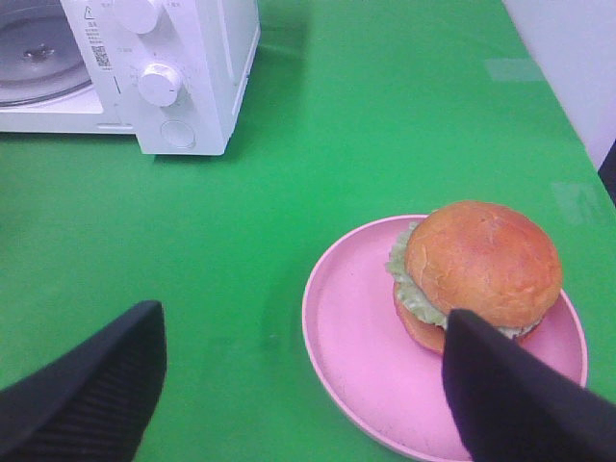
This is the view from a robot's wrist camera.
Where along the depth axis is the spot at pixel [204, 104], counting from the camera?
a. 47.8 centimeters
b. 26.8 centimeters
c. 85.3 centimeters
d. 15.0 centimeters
a. 47.8 centimeters
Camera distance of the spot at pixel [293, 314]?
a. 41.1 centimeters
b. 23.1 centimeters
a. 41.1 centimeters
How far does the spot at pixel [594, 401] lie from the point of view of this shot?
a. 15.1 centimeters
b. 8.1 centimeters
b. 8.1 centimeters
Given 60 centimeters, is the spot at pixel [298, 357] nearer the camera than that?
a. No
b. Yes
b. Yes
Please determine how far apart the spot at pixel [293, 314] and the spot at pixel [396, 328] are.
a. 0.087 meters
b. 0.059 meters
a. 0.087 meters
